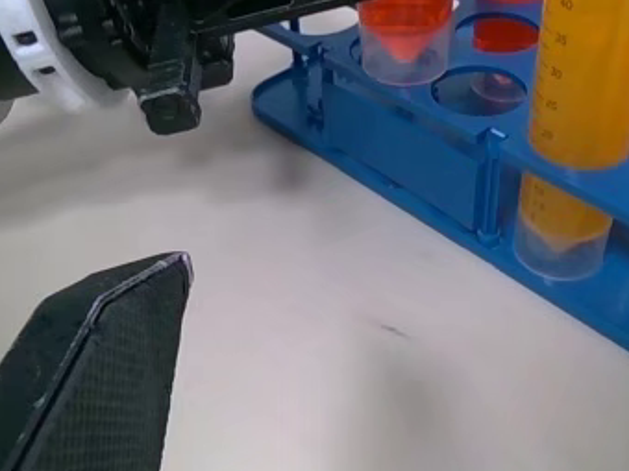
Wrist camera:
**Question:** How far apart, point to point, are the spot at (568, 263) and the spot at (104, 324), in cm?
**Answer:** ~15.8 centimeters

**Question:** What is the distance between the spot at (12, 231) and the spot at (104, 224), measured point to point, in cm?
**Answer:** ~3.0 centimeters

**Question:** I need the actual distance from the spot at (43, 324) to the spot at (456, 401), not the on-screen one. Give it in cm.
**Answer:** ~13.4 centimeters

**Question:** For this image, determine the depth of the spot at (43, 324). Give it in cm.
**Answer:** ~7.5 centimeters

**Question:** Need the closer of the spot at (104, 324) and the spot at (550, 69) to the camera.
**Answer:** The spot at (104, 324)

